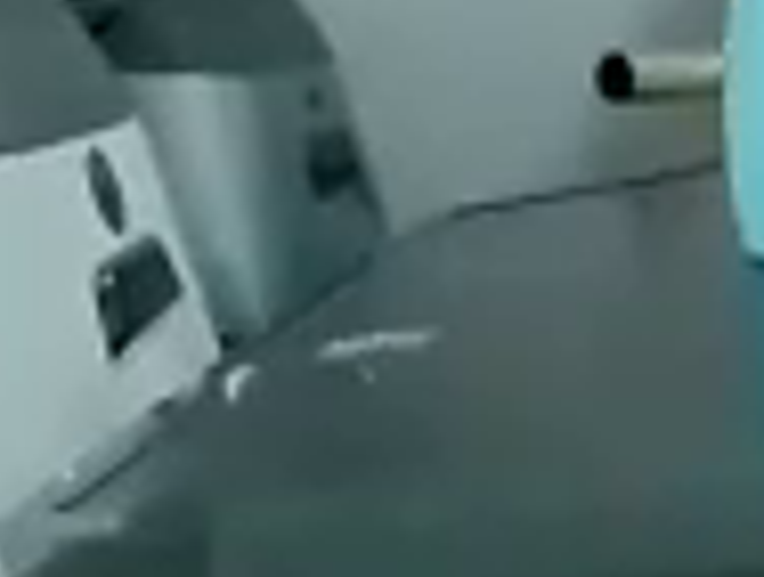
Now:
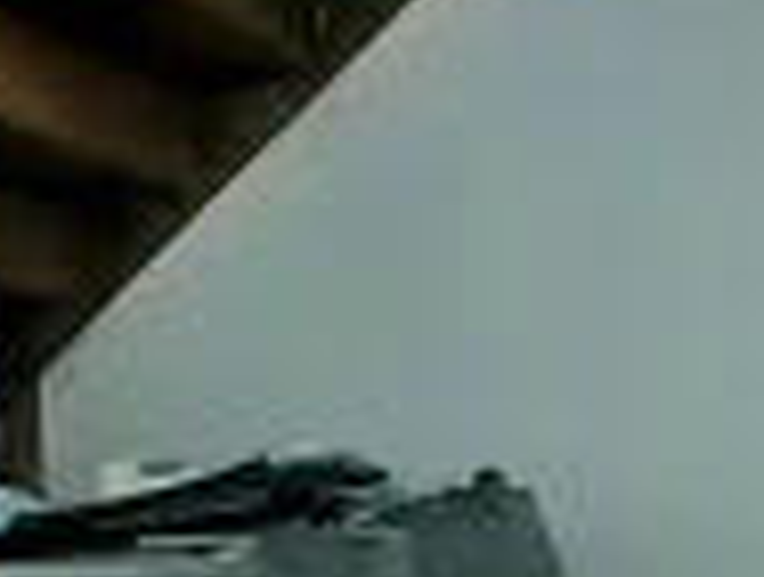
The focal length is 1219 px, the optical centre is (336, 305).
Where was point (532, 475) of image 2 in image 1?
out of view
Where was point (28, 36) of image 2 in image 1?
out of view
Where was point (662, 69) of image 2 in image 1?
out of view
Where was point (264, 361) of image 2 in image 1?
out of view
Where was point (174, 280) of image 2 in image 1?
out of view
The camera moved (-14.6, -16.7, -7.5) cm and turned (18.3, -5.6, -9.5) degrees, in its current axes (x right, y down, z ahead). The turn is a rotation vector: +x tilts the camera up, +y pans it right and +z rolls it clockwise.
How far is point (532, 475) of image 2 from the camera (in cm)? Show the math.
Same point in image 1: out of view, so can't triangulate
Depth ≈ 181.3 cm
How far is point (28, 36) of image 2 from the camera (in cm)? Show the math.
Same point in image 1: out of view, so can't triangulate
Depth ≈ 163.5 cm
